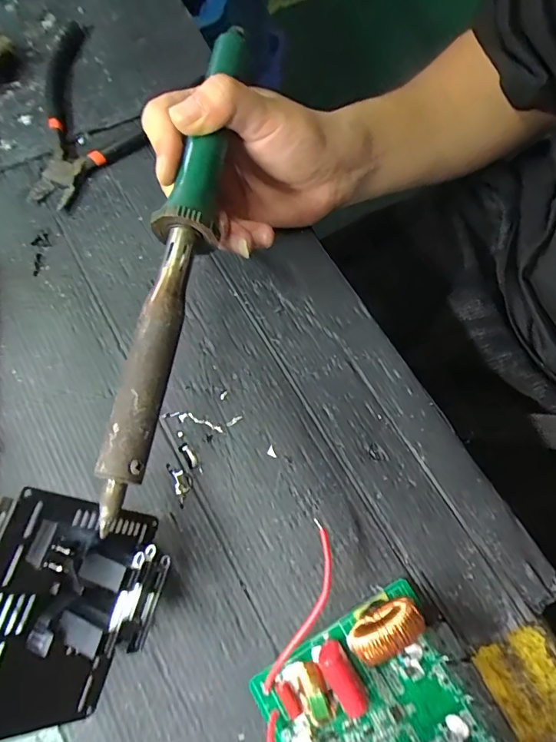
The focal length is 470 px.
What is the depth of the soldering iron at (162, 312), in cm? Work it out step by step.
Edges: (226, 32), (113, 528)
Physical size across the line of sight ≈ 24.7 cm
Size in pixels = √((226 − 113)² + (528 − 32)²) = 509 px
Distance = focal length × physical size ÷ size in pixels = 470 × 24.7 ÷ 509 = 22.8 cm
